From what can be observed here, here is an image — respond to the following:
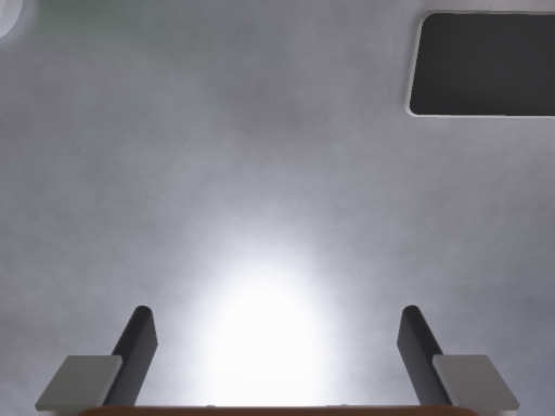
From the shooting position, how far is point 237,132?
0.930ft

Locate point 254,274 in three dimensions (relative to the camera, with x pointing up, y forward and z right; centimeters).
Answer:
(-6.2, 34.0, -2.2)

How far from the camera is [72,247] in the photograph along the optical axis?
1.066 feet

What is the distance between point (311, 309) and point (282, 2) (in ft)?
0.867

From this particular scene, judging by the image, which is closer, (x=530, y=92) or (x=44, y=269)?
(x=530, y=92)

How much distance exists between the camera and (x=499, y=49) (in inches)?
9.96

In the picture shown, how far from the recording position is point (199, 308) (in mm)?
356

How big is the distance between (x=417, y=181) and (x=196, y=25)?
0.207m

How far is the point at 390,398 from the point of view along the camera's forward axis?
41.4 cm

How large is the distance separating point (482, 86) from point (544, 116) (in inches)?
2.21

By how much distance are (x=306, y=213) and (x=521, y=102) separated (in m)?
0.181

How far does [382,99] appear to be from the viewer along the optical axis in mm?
274

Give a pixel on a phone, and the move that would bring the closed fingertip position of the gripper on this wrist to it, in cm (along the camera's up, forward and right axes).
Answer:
(482, 65), offset (14.8, 10.9, 14.5)

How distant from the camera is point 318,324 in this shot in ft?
1.202

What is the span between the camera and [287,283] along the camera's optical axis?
0.345 meters

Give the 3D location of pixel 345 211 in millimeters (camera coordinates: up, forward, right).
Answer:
(-3, 314, 58)

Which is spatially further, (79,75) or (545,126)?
(545,126)

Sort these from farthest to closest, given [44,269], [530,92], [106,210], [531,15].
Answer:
[44,269]
[106,210]
[530,92]
[531,15]
